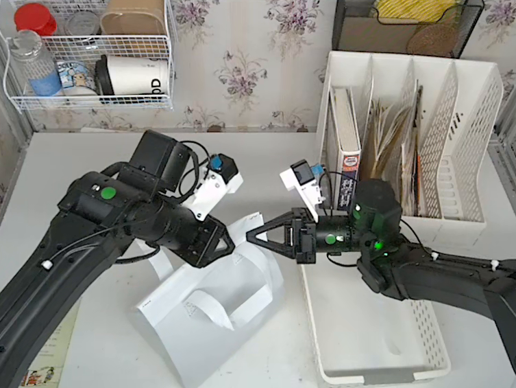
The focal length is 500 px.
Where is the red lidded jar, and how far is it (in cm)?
(29, 17), 92.8 cm
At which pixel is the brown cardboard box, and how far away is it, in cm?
(134, 9), 88.9 cm
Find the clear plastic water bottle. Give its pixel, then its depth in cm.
(37, 71), 92.7 cm
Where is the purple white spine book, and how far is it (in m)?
(345, 117), 0.908 m
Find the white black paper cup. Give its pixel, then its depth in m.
(129, 75), 0.941 m
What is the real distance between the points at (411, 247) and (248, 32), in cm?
59.6
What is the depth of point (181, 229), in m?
0.628
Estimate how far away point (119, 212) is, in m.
0.500
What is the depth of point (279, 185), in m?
0.742
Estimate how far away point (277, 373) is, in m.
0.860
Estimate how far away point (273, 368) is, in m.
0.869
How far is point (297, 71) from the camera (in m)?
1.147
